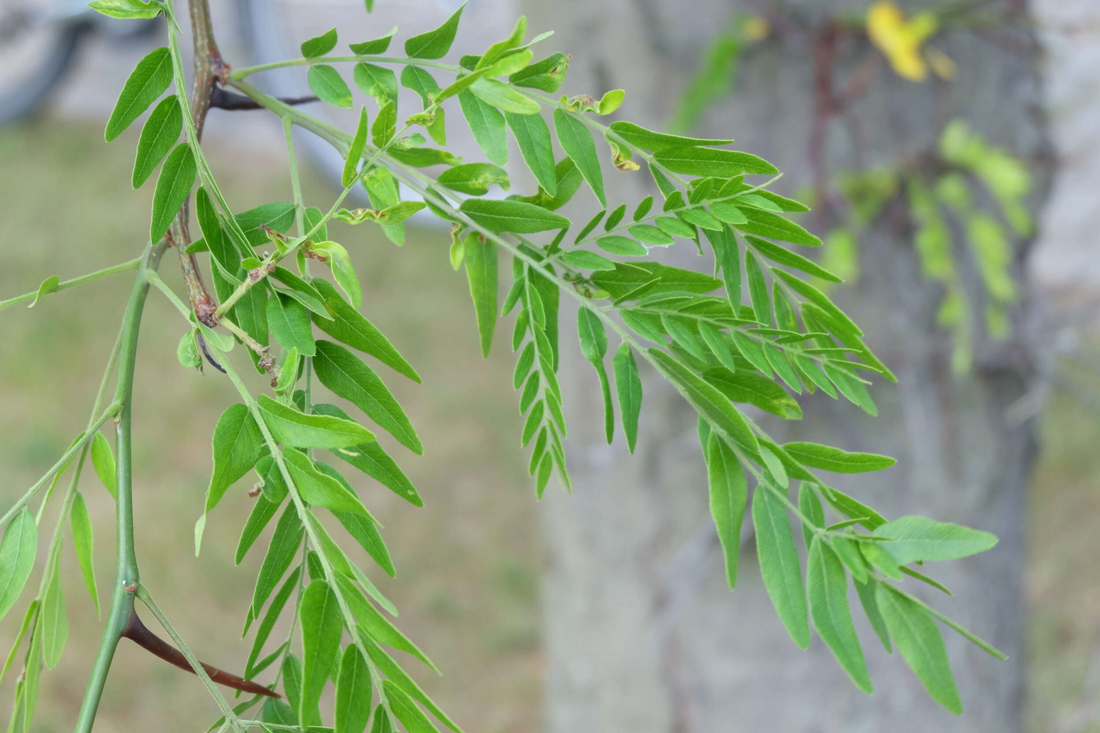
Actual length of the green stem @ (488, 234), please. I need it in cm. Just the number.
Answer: 13.3
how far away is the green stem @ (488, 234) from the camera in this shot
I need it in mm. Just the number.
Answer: 269
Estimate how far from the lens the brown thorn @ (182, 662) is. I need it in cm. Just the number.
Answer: 26.3
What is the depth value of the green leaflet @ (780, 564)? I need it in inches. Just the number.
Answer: 10.6
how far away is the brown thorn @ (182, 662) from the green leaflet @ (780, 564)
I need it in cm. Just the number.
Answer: 11.2
